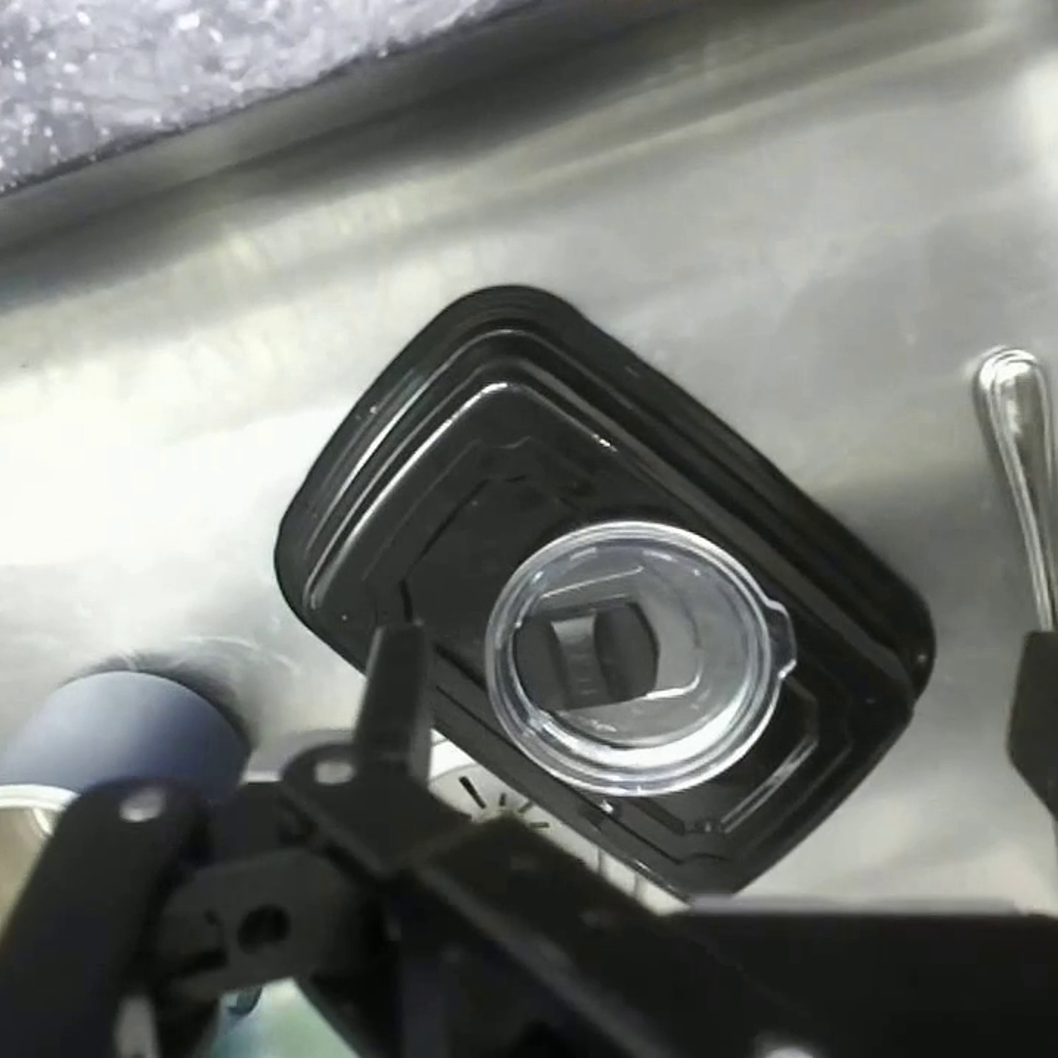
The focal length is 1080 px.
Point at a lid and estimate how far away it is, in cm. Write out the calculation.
Pixel: (638, 634)
Endpoints: (501, 593), (764, 724)
Size in pixels = √((764 − 501)² + (724 − 593)²) = 294 px
True size ≈ 9.1 cm
Distance from the camera = focal length × true size / size in pixels = 1080 × 9.1 / 294 = 33.4 cm
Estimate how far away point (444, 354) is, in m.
0.346
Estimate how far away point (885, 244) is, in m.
0.356
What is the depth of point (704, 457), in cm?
34.6
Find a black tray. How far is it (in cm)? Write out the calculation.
Pixel: (520, 435)
Endpoints: (358, 402), (850, 789)
Size in pixels = √((850 − 358)² + (789 − 402)²) = 626 px
True size ≈ 21.1 cm
Distance from the camera = focal length × true size / size in pixels = 1080 × 21.1 / 626 = 36.4 cm
